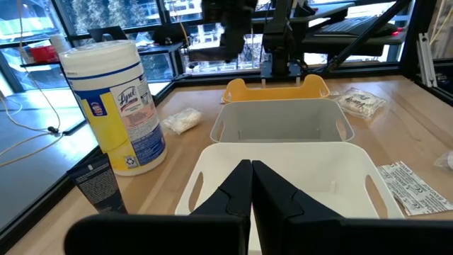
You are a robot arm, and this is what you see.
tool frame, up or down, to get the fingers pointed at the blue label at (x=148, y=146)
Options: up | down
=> down
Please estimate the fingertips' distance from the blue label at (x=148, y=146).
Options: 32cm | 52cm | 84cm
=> 32cm
